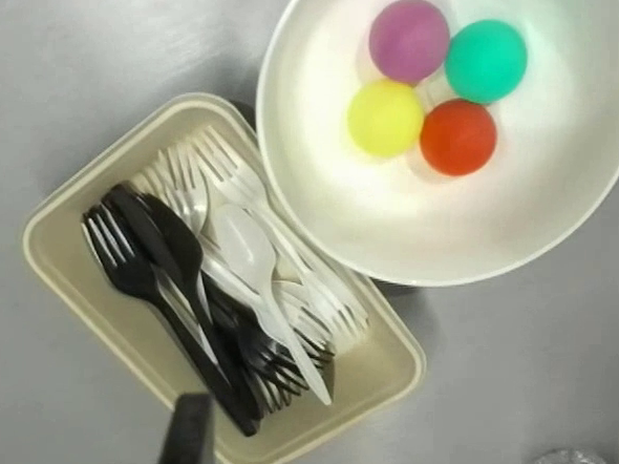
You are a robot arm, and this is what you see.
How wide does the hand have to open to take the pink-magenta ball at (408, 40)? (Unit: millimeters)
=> 39mm
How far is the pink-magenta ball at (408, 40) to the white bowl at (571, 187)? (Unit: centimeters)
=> 10.9cm
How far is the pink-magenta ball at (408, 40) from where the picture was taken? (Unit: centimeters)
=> 37.0cm
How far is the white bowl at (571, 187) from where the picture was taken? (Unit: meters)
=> 0.384m
